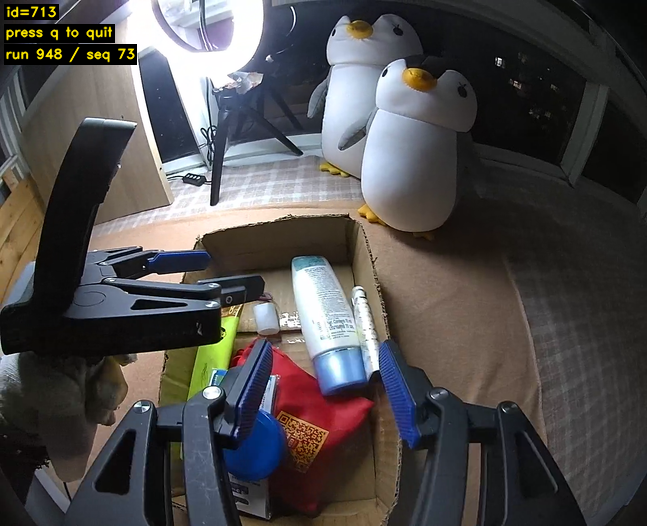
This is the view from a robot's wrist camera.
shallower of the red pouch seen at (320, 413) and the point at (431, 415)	the point at (431, 415)
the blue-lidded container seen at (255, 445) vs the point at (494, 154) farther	the point at (494, 154)
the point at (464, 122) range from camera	17.1 cm
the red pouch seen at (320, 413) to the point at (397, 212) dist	21.6 cm
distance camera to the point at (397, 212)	26.3 cm
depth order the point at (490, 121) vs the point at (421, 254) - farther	the point at (490, 121)
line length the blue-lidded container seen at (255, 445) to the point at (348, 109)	36.4 cm
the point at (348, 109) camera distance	27.4 cm
